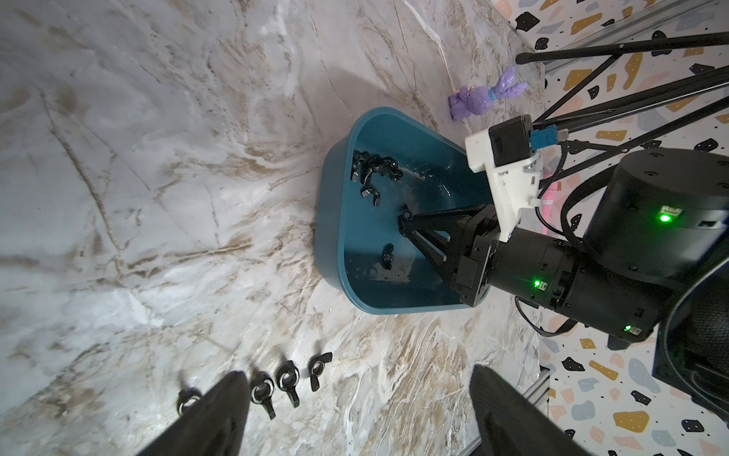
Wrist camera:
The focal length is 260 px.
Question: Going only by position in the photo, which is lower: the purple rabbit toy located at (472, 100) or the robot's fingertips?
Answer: the robot's fingertips

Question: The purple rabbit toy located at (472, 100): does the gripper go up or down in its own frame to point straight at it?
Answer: up

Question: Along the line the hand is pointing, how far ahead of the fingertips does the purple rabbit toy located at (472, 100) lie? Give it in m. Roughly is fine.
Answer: 0.32

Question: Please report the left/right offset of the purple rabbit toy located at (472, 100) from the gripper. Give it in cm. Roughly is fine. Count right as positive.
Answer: 15

